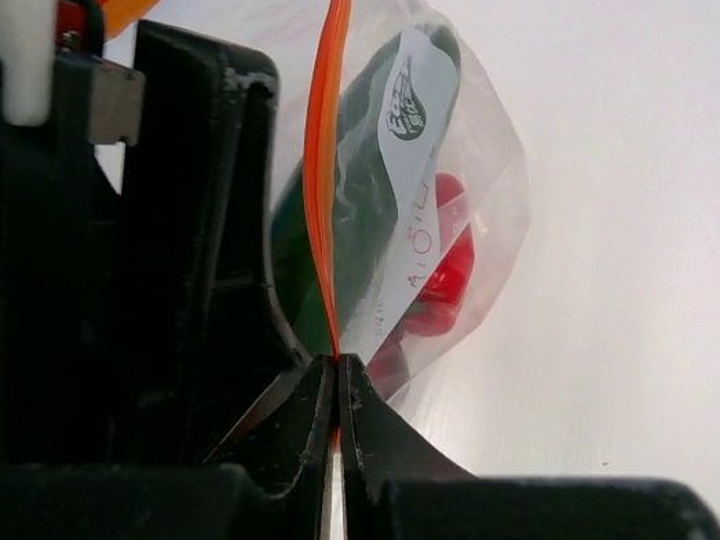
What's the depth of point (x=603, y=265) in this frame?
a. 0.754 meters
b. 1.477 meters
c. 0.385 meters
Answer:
c
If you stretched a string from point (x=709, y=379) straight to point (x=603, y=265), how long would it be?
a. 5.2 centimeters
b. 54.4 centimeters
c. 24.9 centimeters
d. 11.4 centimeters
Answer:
d
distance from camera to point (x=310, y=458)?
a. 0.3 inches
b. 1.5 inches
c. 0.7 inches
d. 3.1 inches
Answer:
d
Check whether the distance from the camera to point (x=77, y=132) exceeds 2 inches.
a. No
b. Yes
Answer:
b
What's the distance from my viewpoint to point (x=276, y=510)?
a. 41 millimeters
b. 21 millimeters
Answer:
a
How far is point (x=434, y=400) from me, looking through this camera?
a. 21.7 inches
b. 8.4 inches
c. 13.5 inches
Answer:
c
